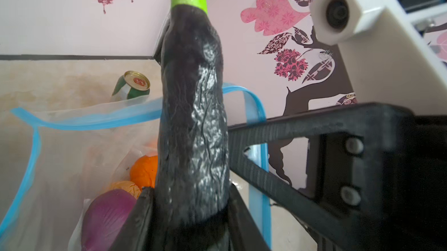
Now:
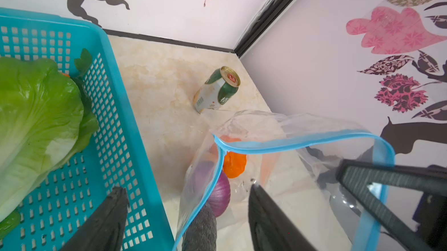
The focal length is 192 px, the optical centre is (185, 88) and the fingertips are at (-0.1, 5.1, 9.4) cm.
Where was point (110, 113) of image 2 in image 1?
out of view
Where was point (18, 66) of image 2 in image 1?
out of view
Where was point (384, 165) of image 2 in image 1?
[256, 121]
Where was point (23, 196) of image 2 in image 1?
out of view
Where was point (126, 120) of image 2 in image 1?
out of view
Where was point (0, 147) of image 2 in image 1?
out of view
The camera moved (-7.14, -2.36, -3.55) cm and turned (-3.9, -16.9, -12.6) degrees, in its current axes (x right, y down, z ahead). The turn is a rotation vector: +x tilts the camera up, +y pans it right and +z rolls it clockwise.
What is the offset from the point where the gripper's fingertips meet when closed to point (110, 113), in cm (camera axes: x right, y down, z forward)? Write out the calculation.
Same point in image 1: out of view, so can't triangulate
Depth ≈ 27.2 cm
Right of the camera ≈ -10.6 cm
Down from the camera ≈ 3.3 cm
From the fingertips = (right, down, depth) - fingertips = (-10.6, 3.3, 27.2) - (-0.1, 5.1, 9.4) = (-10.5, -1.8, 17.8) cm
Is that point where the fingertips would close? no
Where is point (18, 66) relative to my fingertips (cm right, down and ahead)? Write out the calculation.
Same point in image 1: out of view, so can't triangulate
Depth ≈ 21.8 cm
Right of the camera ≈ -19.1 cm
Down from the camera ≈ -2.4 cm
From the fingertips = (right, down, depth) - fingertips = (-19.1, -2.4, 21.8) - (-0.1, 5.1, 9.4) = (-19.0, -7.5, 12.4) cm
Is that point where the fingertips would close? no
